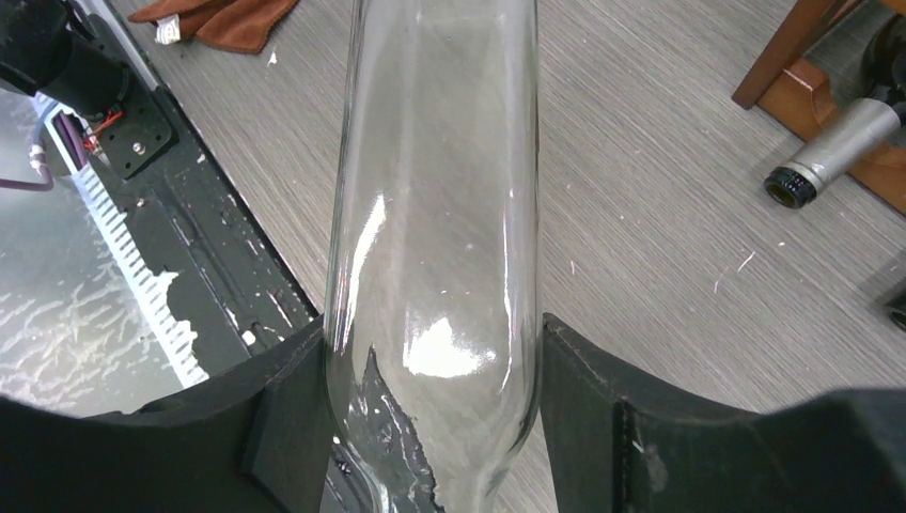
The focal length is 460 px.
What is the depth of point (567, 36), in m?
0.369
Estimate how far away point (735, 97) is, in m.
0.325
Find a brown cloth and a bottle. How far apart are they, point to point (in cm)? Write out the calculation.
Brown cloth: at (231, 24), depth ≈ 44.6 cm
Bottle: at (432, 320), depth ≈ 10.3 cm
Gap in the image plane ≈ 32.1 cm
Depth gap = 44.6 - 10.3 = 34.3 cm
Distance = √(gap in the image plane² + depth gap²) = √(32.1² + 34.3²) = 47.0 cm
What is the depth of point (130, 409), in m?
0.394
